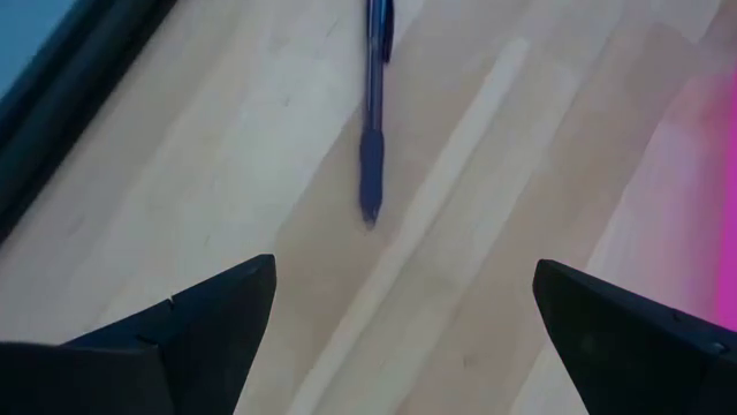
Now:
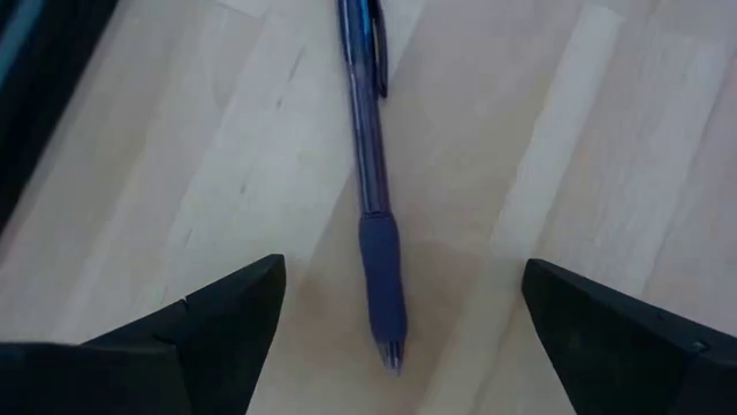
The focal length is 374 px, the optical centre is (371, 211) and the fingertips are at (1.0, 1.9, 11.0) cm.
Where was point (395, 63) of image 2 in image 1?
[397, 43]
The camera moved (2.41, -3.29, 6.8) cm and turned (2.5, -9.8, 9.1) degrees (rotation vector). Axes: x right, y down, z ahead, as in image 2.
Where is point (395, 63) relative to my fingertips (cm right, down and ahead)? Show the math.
In image 1: (397, 43)
Lens distortion: small
Corrected for the turn = (397, 43) rotated by (-2.5, 9.8, -9.1) degrees = (435, 52)
Shift in x = 435 − 395 = 40 px
Pixels from centre = 435 − 371 = 64 px
Depth = (focal length × move right − pixels from centre × move ahead) / shift = (374 × 2.41 − 64 × 6.8) / 40 = (901.34 − 435.2) / 40 = 466.14 / 40 = 11.7 cm
Right of the camera = (x − centre x) × depth / focal length = (395 − 371) × 11.7 / 374 = 0.8 cm
Down from the camera = (y − centre y) × depth / focal length = (63 − 211) × 11.7 / 374 = -4.6 cm
From the fingertips = (right, down, depth) − fingertips = (0.8, -4.6, 11.7) − (1.0, 1.9, 11.0) = (-0.2, -6.5, 0.7) cm
Is that point where the fingertips would close? no
